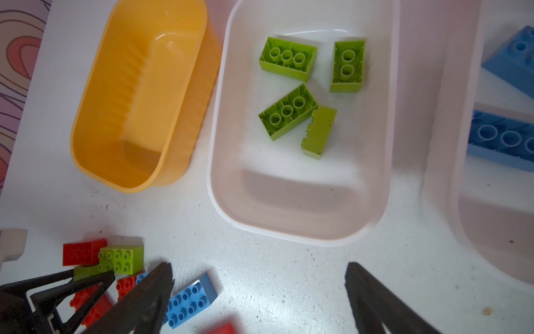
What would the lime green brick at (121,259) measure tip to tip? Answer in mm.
67 mm

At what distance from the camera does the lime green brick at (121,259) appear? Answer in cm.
27.2 cm

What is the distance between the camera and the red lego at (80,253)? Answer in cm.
29.0 cm

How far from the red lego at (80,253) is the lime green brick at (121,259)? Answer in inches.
3.1 in

